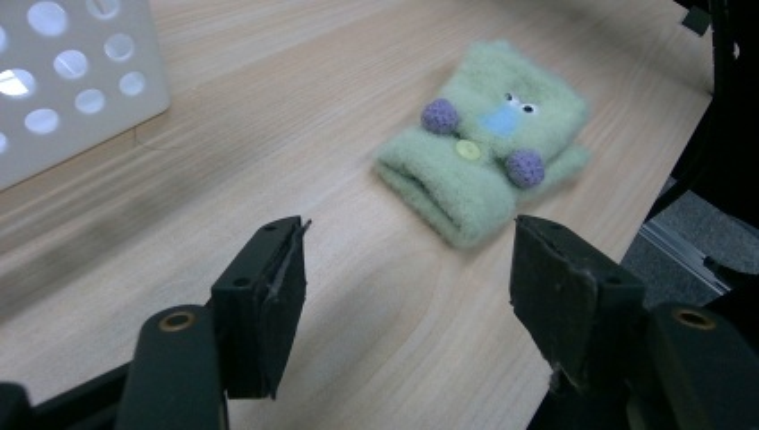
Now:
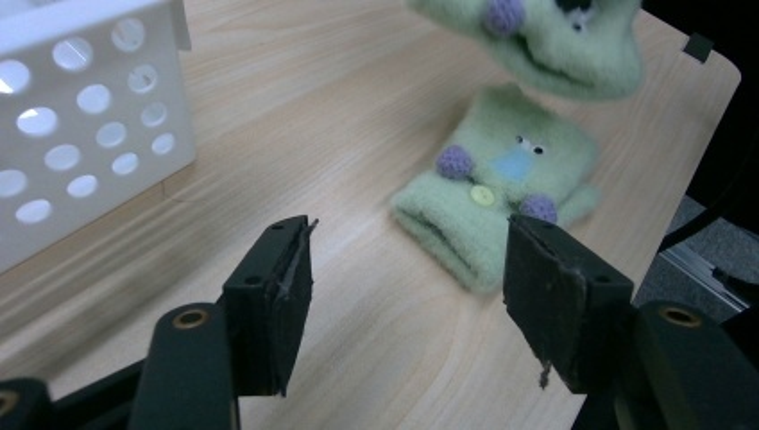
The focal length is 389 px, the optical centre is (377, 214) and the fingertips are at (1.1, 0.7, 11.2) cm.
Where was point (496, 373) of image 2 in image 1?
[477, 328]
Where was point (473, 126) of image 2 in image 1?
[461, 82]
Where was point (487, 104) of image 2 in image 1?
[477, 60]
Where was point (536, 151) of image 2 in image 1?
[525, 109]
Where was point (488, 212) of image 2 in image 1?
[473, 166]
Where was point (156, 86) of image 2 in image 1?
[121, 14]
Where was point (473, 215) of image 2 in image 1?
[457, 168]
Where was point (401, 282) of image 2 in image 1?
[382, 236]
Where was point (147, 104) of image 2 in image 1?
[111, 34]
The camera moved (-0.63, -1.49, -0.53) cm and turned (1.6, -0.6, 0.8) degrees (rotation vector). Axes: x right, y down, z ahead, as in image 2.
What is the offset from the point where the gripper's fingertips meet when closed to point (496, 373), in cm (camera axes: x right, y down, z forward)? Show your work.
In image 1: (477, 328)
Lens distortion: small
Without the rotation = (477, 328) rotated by (-1.6, 0.6, -0.8) degrees = (484, 339)
Disparity in y = 339 - 373 = -34 px
Pixels from centre = 339 - 214 = 125 px
Depth = (focal length × move down - pixels from centre × move ahead) / disparity = (389 × (-1.49) - 125 × (-0.53)) / (-34) = (-579.61 - (-66.25)) / (-34) = -513.36 / (-34) = 15.1 cm
Right of the camera = (x - centre x) × depth / focal length = (496 - 377) × 15.1 / 389 = 4.6 cm
Down from the camera = (y - centre y) × depth / focal length = (373 - 214) × 15.1 / 389 = 6.2 cm
From the fingertips = (right, down, depth) - fingertips = (4.6, 6.2, 15.1) - (1.1, 0.7, 11.2) = (3.5, 5.5, 3.9) cm
If I closed now, would that point be between the fingertips? no
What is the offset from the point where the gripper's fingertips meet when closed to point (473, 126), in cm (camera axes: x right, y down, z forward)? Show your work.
In image 1: (461, 82)
Lens distortion: small
Without the rotation = (461, 82) rotated by (-1.6, 0.6, -0.8) degrees = (463, 93)
Disparity in y = 93 - 126 = -33 px
Pixels from centre = 93 - 214 = -121 px
Depth = (focal length × move down - pixels from centre × move ahead) / disparity = (389 × (-1.49) - (-121) × (-0.53)) / (-33) = (-579.61 - 64.13) / (-33) = -643.74 / (-33) = 19.5 cm
Right of the camera = (x - centre x) × depth / focal length = (473 - 377) × 19.5 / 389 = 4.8 cm
Down from the camera = (y - centre y) × depth / focal length = (126 - 214) × 19.5 / 389 = -4.4 cm
From the fingertips = (right, down, depth) - fingertips = (4.8, -4.4, 19.5) - (1.1, 0.7, 11.2) = (3.7, -5.1, 8.3) cm
If I closed now, would that point be between the fingertips? no
